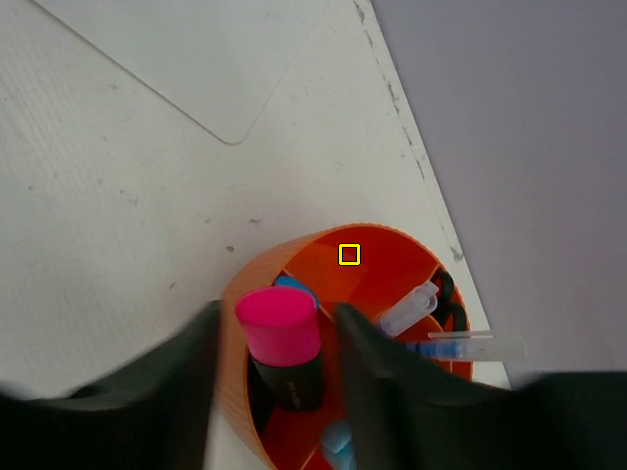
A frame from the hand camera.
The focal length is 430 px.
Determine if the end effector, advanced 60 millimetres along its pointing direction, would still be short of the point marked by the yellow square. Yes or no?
yes
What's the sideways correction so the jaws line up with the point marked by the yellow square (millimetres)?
49 millimetres to the right
